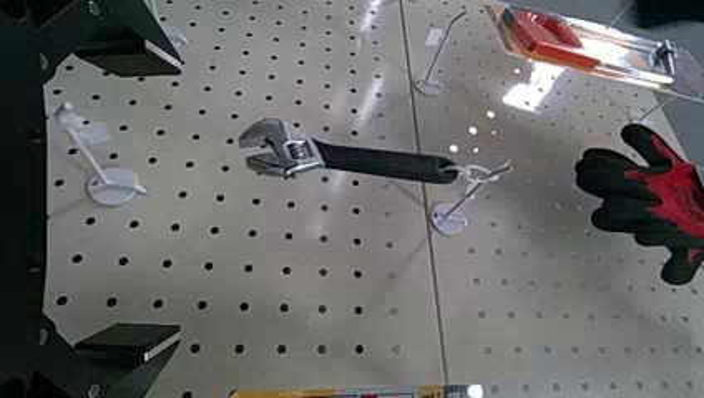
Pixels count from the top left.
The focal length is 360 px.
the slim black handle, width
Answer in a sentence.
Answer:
I'd estimate 0.7 inches.
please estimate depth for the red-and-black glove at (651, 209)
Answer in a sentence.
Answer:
It's 11.9 inches away.
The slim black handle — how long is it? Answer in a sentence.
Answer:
My estimate is 3.8 inches.
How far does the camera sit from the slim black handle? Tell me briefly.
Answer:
Depth: 9.4 inches.
